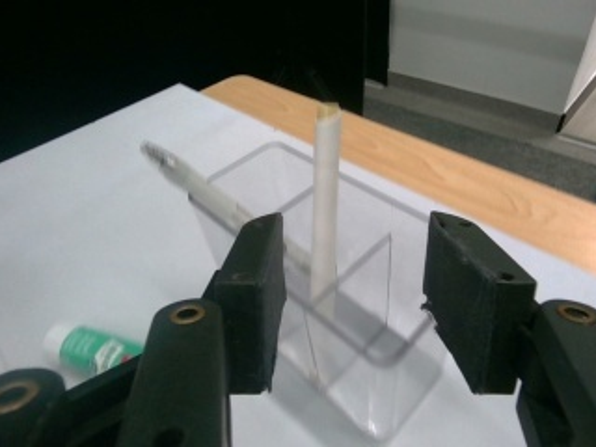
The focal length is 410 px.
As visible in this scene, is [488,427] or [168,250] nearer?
[488,427]

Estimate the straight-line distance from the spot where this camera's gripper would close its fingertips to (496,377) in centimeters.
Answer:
4.9

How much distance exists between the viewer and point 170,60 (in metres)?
1.021

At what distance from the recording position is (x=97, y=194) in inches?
15.44

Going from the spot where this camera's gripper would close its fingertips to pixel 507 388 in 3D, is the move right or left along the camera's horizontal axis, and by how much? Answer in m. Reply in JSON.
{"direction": "right", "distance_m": 0.025}

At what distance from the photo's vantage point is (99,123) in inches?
19.70

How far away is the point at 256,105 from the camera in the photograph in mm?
531

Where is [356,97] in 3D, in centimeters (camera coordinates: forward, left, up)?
(129.0, -19.0, 40.4)

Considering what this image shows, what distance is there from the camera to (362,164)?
0.408m

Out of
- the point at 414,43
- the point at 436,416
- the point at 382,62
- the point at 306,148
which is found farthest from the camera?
the point at 382,62

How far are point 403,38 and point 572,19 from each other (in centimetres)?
63.4

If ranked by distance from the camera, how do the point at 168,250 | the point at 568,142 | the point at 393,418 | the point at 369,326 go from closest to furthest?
the point at 393,418, the point at 369,326, the point at 168,250, the point at 568,142

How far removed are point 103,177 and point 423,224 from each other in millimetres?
347

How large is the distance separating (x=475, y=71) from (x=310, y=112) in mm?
1308

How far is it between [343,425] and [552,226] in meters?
0.236

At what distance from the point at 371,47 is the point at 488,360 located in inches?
73.47

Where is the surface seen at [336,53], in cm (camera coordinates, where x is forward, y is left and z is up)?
(124.5, -12.0, 52.8)

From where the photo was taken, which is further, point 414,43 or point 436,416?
point 414,43

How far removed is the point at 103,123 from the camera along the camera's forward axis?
19.65 inches

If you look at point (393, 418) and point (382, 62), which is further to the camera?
point (382, 62)

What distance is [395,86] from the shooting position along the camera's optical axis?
180.8 cm

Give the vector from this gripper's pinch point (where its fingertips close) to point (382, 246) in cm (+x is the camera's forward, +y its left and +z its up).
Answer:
(8.0, -2.6, -0.5)

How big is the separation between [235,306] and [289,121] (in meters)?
0.438

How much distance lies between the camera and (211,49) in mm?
1112

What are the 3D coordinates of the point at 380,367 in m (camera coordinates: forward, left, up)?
(0.143, -0.030, -0.051)

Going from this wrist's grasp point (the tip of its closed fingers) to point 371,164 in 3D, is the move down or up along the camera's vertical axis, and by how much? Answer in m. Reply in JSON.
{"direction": "up", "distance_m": 0.066}

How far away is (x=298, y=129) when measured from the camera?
0.473 metres
